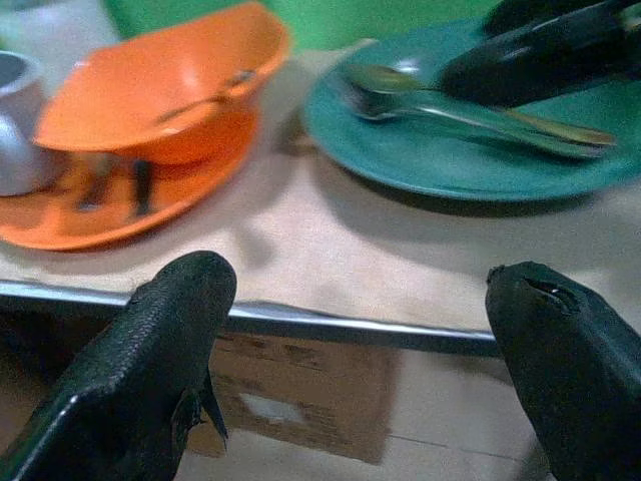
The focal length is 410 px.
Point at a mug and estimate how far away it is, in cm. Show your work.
Pixel: (30, 167)
Edges: (33, 59), (33, 190)
Size in the image = 190 − 59 = 131 px
Physical size ≈ 8.5 cm
Distance = focal length × physical size / size in the image = 410 × 8.5 / 131 = 26.6 cm
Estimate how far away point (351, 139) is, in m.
0.25
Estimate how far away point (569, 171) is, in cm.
21.0
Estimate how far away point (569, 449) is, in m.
0.07
